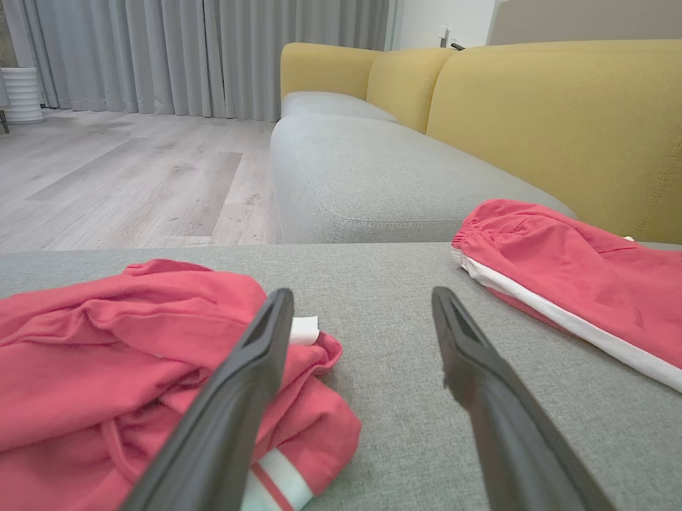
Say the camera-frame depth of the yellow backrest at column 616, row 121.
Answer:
65.6 cm
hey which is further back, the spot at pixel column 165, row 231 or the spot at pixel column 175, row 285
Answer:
The spot at pixel column 165, row 231
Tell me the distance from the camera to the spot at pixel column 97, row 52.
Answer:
296.9 cm
